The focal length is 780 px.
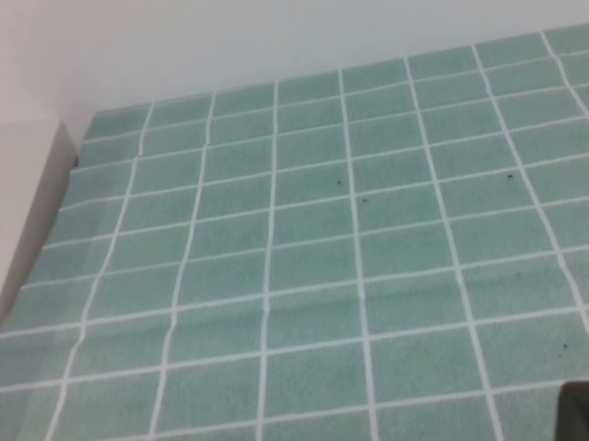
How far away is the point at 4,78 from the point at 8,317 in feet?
0.703

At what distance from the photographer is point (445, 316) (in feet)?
1.103

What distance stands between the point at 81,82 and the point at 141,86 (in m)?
0.041

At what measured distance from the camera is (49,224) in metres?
0.481

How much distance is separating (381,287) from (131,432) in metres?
0.126

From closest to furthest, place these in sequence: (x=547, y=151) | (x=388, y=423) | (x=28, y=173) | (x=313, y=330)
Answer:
1. (x=388, y=423)
2. (x=313, y=330)
3. (x=547, y=151)
4. (x=28, y=173)

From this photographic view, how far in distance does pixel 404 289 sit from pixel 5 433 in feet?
0.604

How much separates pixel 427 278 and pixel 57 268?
201 mm

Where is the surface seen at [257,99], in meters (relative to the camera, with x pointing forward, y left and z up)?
(0.524, 0.025, 0.081)

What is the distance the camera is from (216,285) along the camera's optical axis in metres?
0.385

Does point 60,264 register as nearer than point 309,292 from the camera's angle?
No

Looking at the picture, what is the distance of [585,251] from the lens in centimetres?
34.9

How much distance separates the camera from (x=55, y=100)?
558mm

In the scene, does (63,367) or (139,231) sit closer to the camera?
(63,367)

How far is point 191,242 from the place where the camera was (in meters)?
0.417

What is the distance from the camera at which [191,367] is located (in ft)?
1.129

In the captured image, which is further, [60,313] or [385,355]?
[60,313]

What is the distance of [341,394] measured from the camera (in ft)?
1.034

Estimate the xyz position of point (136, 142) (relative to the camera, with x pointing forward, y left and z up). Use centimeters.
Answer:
(51.5, 10.3, 5.1)

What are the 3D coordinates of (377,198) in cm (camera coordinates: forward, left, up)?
(41.2, -4.4, 1.2)

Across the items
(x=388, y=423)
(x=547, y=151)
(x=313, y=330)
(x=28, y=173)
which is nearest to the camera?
(x=388, y=423)

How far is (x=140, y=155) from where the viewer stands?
0.501m

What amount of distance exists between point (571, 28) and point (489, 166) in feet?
0.503
